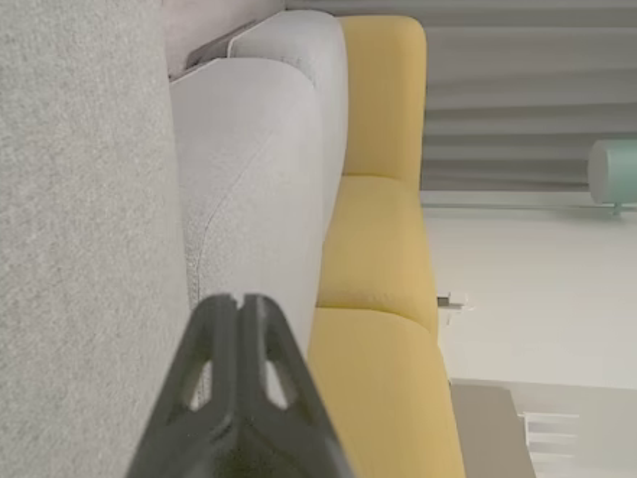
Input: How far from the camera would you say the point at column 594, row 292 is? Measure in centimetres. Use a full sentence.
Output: In camera coordinates, the point at column 594, row 292 has a depth of 260.8 cm.
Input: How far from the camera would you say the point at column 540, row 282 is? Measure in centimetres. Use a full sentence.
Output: In camera coordinates, the point at column 540, row 282 has a depth of 267.4 cm.
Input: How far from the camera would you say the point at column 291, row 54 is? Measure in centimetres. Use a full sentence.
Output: In camera coordinates, the point at column 291, row 54 has a depth of 170.7 cm.
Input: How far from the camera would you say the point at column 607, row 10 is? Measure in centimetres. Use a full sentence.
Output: In camera coordinates, the point at column 607, row 10 has a depth of 331.6 cm.
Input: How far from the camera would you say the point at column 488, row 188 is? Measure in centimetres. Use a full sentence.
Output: In camera coordinates, the point at column 488, row 188 has a depth of 366.9 cm.
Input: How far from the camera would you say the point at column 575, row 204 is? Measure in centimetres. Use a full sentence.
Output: In camera coordinates, the point at column 575, row 204 has a depth of 350.4 cm.
